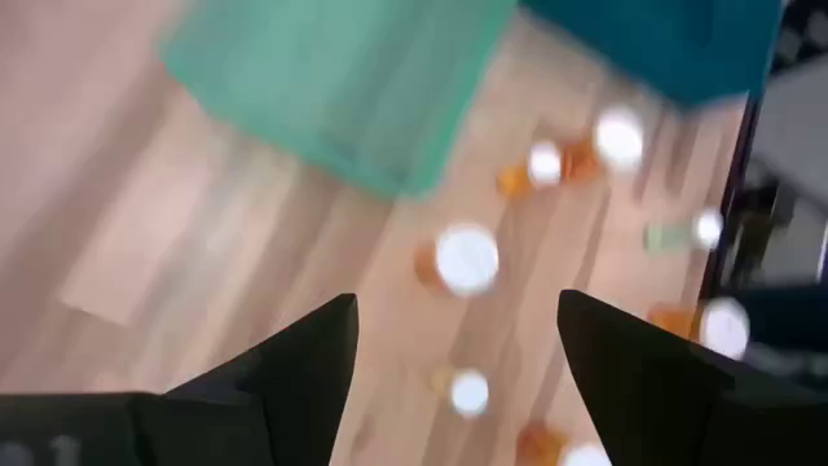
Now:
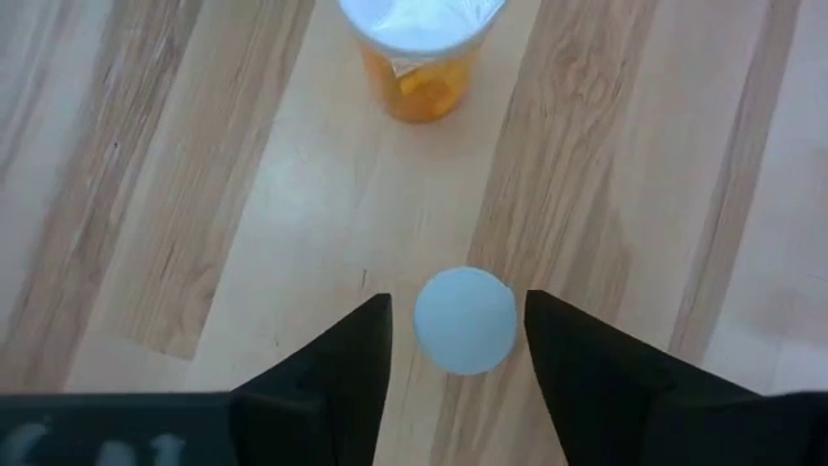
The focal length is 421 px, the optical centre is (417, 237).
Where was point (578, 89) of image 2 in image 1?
[506, 272]
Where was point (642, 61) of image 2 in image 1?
[533, 261]
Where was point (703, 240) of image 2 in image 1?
[552, 348]
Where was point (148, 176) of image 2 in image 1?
[289, 296]
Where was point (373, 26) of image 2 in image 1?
[449, 274]
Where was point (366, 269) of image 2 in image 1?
[400, 354]
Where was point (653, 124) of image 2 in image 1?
[536, 291]
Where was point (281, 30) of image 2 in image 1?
[369, 225]
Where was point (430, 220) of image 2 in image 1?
[433, 331]
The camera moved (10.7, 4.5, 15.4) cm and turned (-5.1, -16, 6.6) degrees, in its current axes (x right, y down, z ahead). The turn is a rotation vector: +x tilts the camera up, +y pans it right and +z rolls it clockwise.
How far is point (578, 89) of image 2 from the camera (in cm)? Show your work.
Match in image 1: (506, 272)
Lens distortion: small
With the camera's turn undone = (506, 272) rotated by (5.1, 16, -6.6) degrees = (641, 217)
Shift in y = 217 - 89 = 128 px
Pixels from centre = 217 - 237 = -20 px
Depth = (focal length * move down - pixels from centre * move ahead) / shift = (421 * 4.5 - (-20) * 15.4) / 128 = (1894.5 - (-308)) / 128 = 2202.5 / 128 = 17.2 cm
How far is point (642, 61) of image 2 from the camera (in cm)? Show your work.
Match in image 1: (533, 261)
Lens distortion: small
With the camera's turn undone = (533, 261) rotated by (5.1, 16, -6.6) degrees = (674, 201)
Shift in y = 201 - 61 = 140 px
Pixels from centre = 201 - 237 = -36 px
Depth = (focal length * move down - pixels from centre * move ahead) / shift = (421 * 4.5 - (-36) * 15.4) / 140 = (1894.5 - (-554.4)) / 140 = 2448.9 / 140 = 17.5 cm
